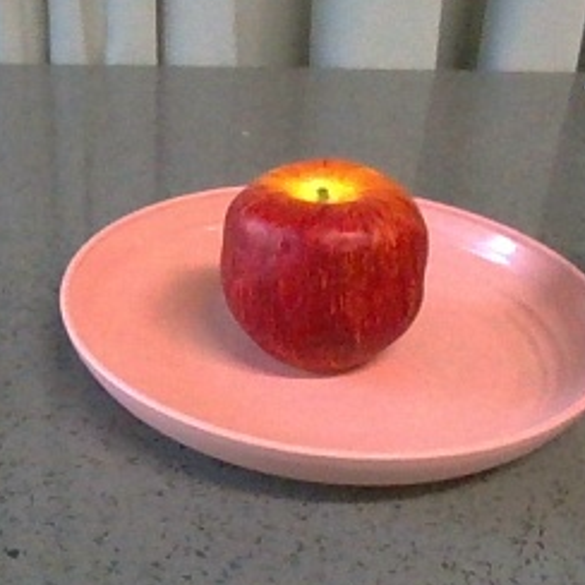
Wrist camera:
| farther from viewpoint the shallow pink plate at pixel 507,358 vs the apple at pixel 324,238 | The shallow pink plate |
| the apple at pixel 324,238_width | 6.7cm |
| Euclidean the apple at pixel 324,238–the shallow pink plate at pixel 507,358 | 9.5cm |
